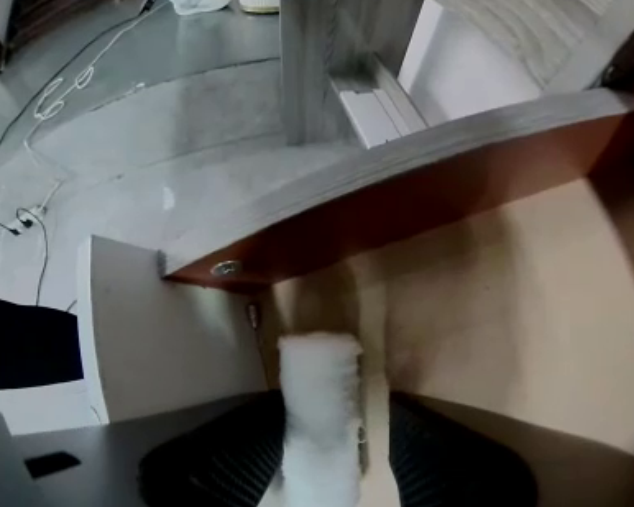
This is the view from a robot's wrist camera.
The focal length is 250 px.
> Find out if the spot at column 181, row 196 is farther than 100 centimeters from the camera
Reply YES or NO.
NO
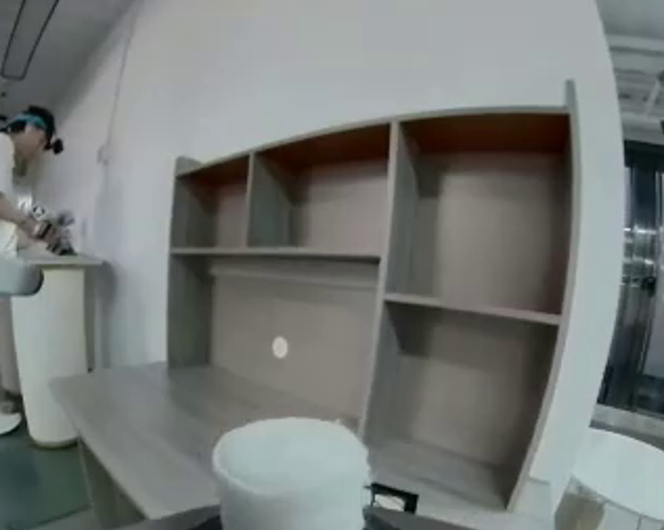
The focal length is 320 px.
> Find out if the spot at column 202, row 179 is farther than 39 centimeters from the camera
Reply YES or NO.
YES
